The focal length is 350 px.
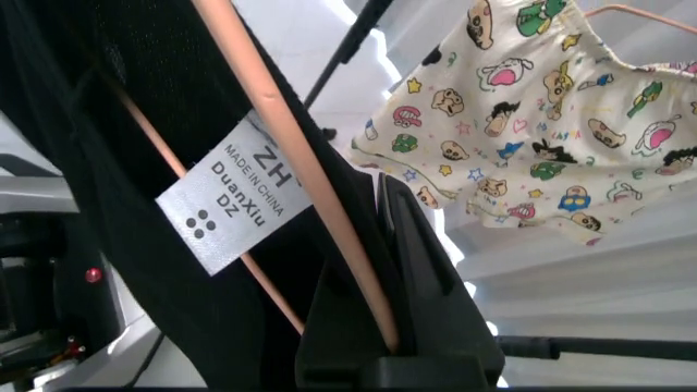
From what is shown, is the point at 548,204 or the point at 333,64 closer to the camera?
the point at 548,204

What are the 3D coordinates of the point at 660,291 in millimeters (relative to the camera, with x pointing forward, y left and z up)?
(860, -790, -241)

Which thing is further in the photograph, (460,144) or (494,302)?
(494,302)

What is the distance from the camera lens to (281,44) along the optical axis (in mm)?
1415

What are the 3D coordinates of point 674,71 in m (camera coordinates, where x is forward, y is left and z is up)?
(0.377, -0.361, 0.134)

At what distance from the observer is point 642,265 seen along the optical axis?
0.882m

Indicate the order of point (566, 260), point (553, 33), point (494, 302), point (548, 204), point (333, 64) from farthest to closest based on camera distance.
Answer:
point (494, 302) → point (566, 260) → point (333, 64) → point (548, 204) → point (553, 33)

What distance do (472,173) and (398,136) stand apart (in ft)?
0.485

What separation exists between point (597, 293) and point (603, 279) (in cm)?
5.7

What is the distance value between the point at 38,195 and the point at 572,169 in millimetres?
979

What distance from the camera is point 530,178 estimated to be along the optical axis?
58.0cm

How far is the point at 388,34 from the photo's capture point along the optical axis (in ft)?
5.020

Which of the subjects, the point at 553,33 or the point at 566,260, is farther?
the point at 566,260

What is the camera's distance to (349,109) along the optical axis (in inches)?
57.75

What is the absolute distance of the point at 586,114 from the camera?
439 millimetres

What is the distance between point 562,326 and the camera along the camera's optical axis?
1.166 meters

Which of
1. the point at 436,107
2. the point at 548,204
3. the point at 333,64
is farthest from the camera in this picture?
the point at 333,64

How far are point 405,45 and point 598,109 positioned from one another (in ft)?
3.787

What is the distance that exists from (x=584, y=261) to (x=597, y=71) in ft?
2.821

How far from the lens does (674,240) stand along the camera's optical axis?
0.797 m

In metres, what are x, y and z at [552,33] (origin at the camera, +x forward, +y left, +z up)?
(0.378, -0.228, 0.176)

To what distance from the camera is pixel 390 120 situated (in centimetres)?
56.0

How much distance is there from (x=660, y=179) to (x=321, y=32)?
4.419 feet
